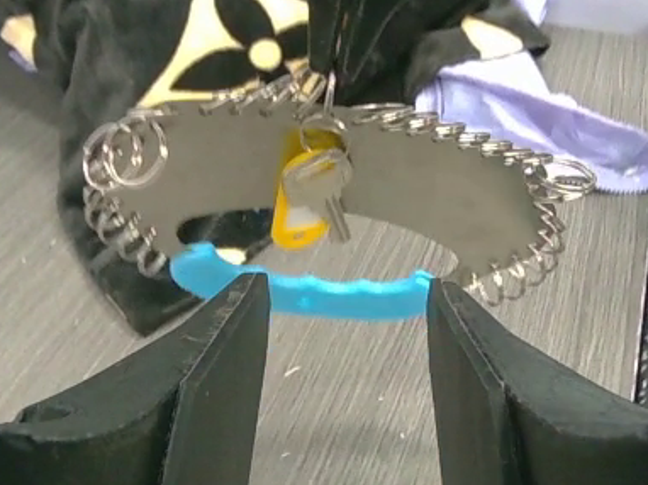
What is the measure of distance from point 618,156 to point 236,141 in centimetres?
34.1

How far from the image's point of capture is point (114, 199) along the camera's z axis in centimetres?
22.8

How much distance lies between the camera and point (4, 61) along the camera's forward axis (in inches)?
25.01

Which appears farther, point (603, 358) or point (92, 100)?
point (92, 100)

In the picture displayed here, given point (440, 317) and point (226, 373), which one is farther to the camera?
point (440, 317)

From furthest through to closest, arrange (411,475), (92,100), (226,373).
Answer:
(92,100), (411,475), (226,373)

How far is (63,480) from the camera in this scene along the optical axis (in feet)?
0.164

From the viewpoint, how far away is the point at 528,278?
234 mm

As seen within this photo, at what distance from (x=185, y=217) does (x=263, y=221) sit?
207mm

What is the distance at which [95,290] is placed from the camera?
0.423 meters

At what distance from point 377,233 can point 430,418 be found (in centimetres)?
13.9

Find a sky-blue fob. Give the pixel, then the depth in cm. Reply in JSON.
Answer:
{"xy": [323, 299], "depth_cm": 25.3}

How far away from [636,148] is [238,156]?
1.122 ft

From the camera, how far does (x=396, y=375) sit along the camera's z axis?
36.5 cm

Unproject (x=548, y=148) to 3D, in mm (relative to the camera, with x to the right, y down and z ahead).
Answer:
(160, -67, 462)

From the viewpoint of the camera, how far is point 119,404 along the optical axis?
0.079 meters

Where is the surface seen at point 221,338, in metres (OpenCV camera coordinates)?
(-0.016, 0.015, 0.105)

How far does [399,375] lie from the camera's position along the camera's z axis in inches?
14.35
